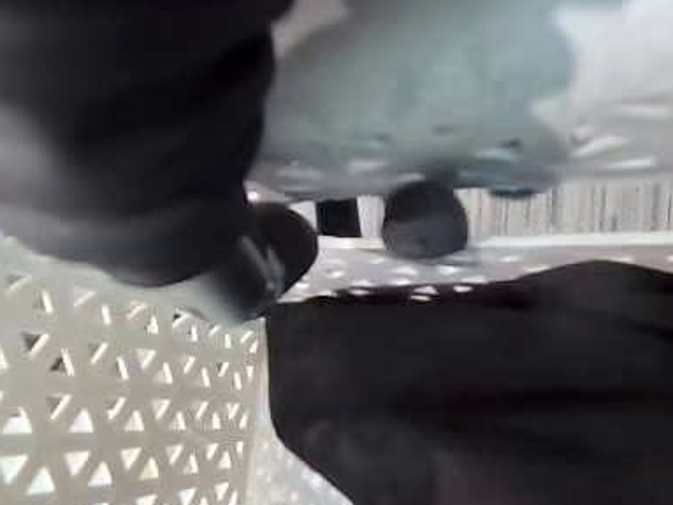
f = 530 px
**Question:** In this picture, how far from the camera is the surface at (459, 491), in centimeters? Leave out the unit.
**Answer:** 14.0

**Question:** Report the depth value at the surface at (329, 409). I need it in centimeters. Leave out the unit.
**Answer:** 16.6

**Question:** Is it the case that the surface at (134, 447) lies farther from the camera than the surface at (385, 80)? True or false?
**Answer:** true

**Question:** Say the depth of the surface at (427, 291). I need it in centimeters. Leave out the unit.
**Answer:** 16.6

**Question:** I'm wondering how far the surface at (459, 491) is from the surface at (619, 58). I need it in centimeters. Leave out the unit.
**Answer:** 11.8

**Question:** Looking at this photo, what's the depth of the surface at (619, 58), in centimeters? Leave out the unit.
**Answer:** 5.9

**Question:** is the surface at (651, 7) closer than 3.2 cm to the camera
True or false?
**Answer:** false

